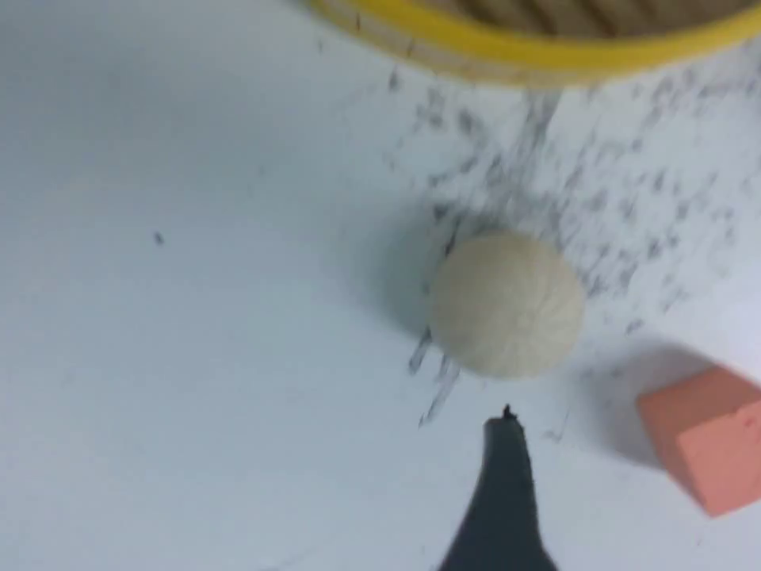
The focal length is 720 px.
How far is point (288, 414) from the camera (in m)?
0.276
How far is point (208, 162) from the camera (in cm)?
26.2
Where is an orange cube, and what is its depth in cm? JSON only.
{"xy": [713, 419], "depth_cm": 24.6}
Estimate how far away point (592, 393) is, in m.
0.279
